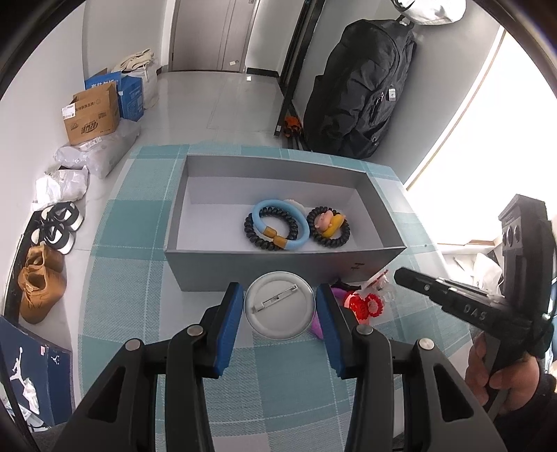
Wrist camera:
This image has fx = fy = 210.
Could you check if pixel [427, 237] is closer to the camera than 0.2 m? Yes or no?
no
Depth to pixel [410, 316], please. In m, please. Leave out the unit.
0.189
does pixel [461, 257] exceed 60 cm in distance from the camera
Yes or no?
yes
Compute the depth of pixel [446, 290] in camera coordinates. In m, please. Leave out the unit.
0.121
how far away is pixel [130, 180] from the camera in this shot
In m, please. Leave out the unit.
0.203
